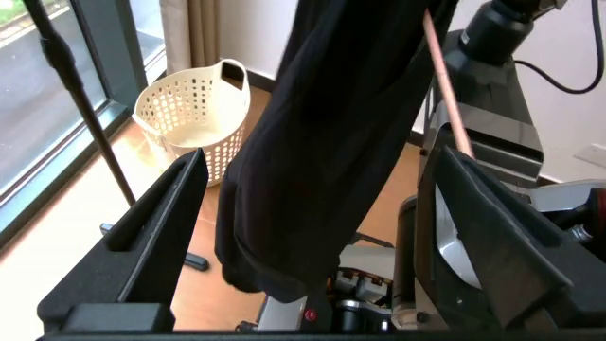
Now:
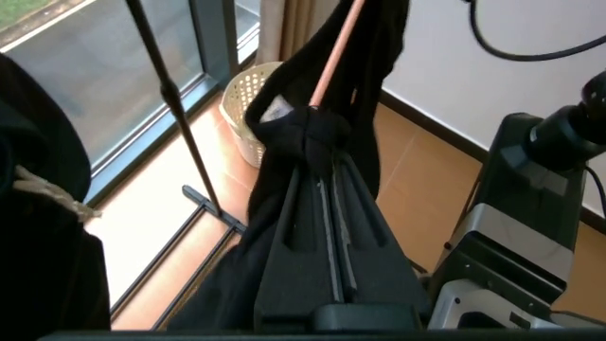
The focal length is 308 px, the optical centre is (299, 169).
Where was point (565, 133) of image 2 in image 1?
[494, 19]
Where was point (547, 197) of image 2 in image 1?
[495, 88]
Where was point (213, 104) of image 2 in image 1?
[125, 132]
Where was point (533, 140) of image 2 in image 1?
[466, 42]
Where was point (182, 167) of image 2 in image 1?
[97, 204]
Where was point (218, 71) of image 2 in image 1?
[125, 96]
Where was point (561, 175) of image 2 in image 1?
[498, 69]
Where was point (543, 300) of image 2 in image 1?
[528, 176]
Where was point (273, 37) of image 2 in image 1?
[181, 46]
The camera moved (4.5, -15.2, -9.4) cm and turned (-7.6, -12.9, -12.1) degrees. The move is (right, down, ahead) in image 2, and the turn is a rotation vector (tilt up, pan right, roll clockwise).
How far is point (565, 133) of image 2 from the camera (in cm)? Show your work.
In image 1: (494, 19)
Lens distortion: small
Corrected for the turn = (494, 19) rotated by (7.6, 12.9, 12.1) degrees = (677, -8)
Disparity in y = -8 − 133 = -141 px
Pixels from centre = -8 − 169 = -177 px
Depth = (focal length × move down − pixels from centre × move ahead) ÷ disparity = (308 × (-15.2) − (-177) × (-9.4)) ÷ (-141) = (-4681.6 − 1663.8) ÷ (-141) = -6345.4 ÷ (-141) = 45.0 cm
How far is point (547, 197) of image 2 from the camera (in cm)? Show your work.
In image 1: (495, 88)
Lens distortion: small
Corrected for the turn = (495, 88) rotated by (7.6, 12.9, 12.1) degrees = (645, 84)
Disparity in y = 84 − 197 = -113 px
Pixels from centre = 84 − 169 = -85 px
Depth = (focal length × move down − pixels from centre × move ahead) ÷ disparity = (308 × (-15.2) − (-85) × (-9.4)) ÷ (-113) = (-4681.6 − 799) ÷ (-113) = -5480.6 ÷ (-113) = 48.5 cm
